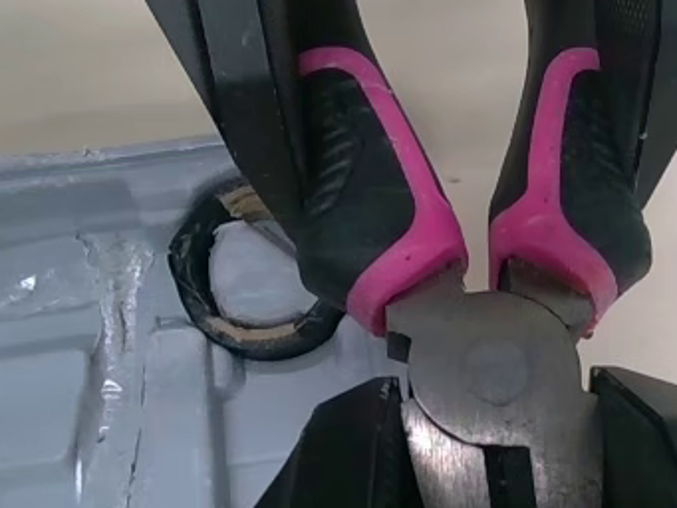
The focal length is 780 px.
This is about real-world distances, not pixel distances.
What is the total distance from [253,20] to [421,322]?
0.135ft

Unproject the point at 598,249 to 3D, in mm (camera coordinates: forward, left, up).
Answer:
(100, -34, 1)

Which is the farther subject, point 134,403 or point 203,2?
point 134,403

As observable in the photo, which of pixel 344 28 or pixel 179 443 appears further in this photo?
pixel 179 443

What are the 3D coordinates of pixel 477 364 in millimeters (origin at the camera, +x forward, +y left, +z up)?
(88, -16, -13)

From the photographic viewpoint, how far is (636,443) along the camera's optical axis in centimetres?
7.3

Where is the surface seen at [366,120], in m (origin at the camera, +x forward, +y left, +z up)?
(0.108, -0.004, 0.018)

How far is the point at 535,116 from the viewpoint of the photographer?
0.111 m

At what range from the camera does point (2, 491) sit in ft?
0.610

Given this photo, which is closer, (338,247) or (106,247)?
(338,247)

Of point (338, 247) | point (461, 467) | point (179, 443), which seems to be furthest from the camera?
point (179, 443)

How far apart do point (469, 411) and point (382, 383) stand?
1.0 centimetres

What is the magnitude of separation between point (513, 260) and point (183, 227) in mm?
109

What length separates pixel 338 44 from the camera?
0.115 meters

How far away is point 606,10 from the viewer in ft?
0.356

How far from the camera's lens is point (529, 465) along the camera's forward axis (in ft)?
0.267

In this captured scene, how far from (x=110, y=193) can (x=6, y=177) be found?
0.023 metres

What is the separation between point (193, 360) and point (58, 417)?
35 millimetres

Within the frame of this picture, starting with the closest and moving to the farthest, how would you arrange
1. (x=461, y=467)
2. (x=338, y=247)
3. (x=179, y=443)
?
1. (x=461, y=467)
2. (x=338, y=247)
3. (x=179, y=443)

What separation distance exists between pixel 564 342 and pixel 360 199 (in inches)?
1.31

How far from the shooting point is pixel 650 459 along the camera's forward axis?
69 mm

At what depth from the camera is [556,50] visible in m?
0.115

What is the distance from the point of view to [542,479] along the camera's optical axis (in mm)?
81
